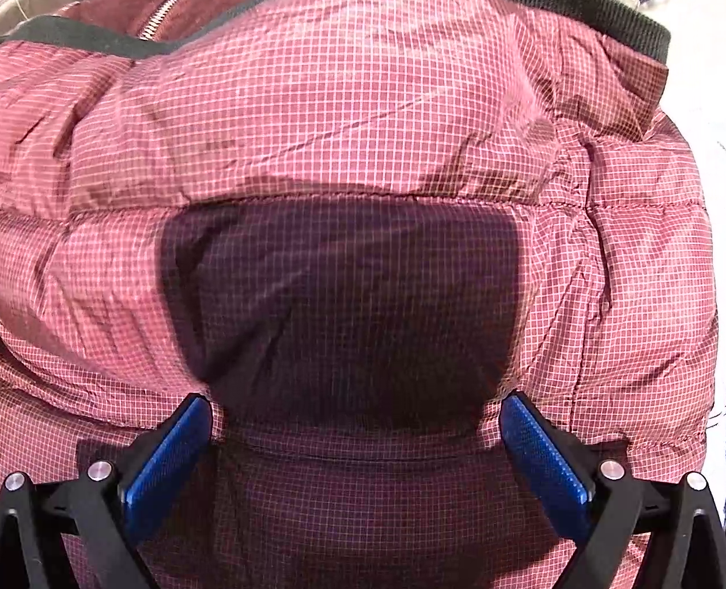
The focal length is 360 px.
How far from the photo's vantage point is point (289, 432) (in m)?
0.122

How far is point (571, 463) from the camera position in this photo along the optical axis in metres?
0.074

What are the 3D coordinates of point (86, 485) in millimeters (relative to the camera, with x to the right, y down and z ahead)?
(-63, 44, 54)

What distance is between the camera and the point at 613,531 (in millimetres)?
45

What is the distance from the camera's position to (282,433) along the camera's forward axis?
0.122 metres

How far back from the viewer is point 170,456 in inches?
3.16

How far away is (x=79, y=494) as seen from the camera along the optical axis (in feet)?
0.165

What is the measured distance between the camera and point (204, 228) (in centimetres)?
9.8

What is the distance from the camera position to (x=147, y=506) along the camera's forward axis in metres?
0.063

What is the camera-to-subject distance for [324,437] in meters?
0.123

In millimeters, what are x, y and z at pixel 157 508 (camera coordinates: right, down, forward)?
(-52, 55, 67)

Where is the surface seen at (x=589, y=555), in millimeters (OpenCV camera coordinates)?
(42, 47, 41)
